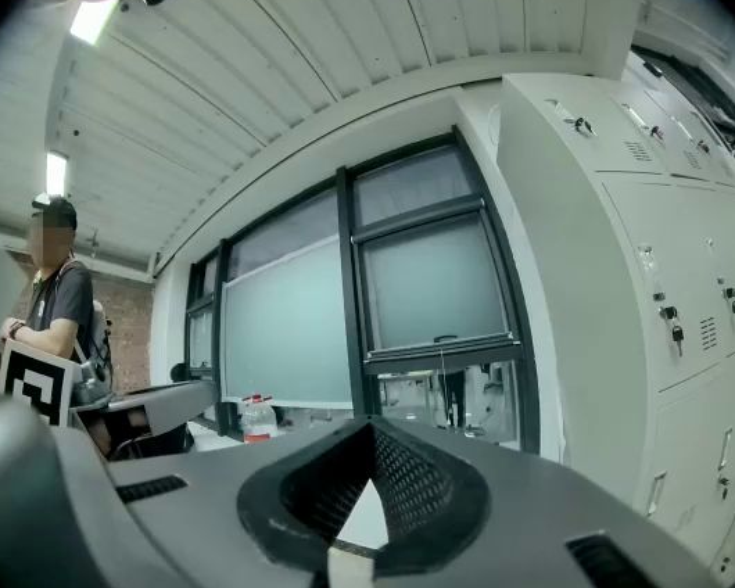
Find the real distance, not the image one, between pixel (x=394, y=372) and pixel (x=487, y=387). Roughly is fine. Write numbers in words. Five hundred thirty-five millimetres.
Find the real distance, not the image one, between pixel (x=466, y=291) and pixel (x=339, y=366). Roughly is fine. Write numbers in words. Eight hundred eighty-two millimetres.
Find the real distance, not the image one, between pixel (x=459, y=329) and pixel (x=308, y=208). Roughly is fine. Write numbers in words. One thousand five hundred sixty-eight millimetres.
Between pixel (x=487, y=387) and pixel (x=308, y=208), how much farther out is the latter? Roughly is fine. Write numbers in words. Seven hundred eighty-six millimetres.
